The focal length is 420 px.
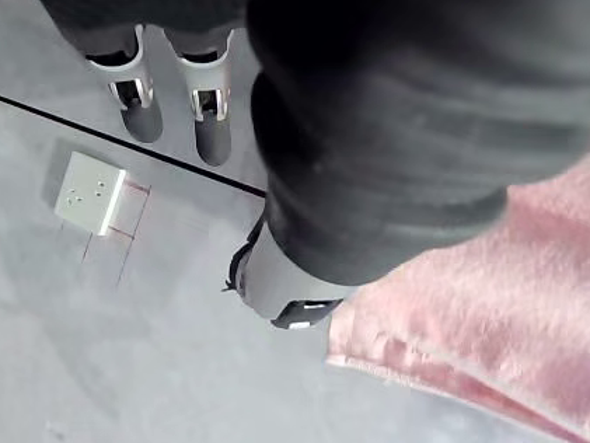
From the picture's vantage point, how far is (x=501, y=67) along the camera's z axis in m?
0.056

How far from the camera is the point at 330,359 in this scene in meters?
0.395

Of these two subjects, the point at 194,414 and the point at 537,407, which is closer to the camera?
the point at 537,407

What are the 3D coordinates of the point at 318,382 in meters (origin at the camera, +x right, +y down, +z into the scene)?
(0.023, 0.156, 0.421)

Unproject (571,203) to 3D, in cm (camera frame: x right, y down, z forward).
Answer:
(18.2, -1.2, 29.5)

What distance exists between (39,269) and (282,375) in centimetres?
36.4

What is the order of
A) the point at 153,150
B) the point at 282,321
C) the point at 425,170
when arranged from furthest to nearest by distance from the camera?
the point at 153,150, the point at 282,321, the point at 425,170

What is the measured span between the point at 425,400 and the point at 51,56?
0.612m

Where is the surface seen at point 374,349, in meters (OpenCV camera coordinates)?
(0.063, 0.101, 0.345)

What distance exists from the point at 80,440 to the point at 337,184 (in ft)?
1.954

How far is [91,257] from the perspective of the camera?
0.524m

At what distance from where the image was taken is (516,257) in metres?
0.307

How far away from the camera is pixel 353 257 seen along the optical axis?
10.0cm

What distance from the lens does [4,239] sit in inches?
22.77

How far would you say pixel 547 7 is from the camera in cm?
5.0

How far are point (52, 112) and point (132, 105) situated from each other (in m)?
0.477

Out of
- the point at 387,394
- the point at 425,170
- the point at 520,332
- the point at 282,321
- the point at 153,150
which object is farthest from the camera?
the point at 153,150

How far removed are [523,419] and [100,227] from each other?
0.473 metres

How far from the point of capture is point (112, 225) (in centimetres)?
51.3

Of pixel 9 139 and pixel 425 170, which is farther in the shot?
pixel 9 139

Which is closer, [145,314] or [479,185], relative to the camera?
[479,185]

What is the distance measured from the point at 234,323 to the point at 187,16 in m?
0.398

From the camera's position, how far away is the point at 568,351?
0.292 meters
